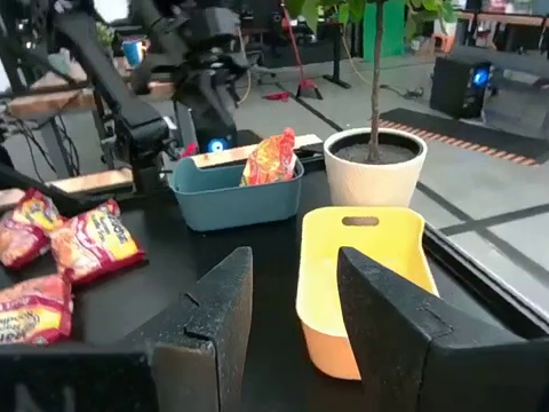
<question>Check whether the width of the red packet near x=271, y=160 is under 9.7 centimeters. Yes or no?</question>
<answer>Yes</answer>
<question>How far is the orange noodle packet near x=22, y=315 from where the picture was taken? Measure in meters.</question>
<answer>About 0.42 meters</answer>
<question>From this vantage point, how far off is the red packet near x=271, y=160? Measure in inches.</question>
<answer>About 23 inches</answer>
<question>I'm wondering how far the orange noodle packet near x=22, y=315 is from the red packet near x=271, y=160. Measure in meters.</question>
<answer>About 0.38 meters</answer>
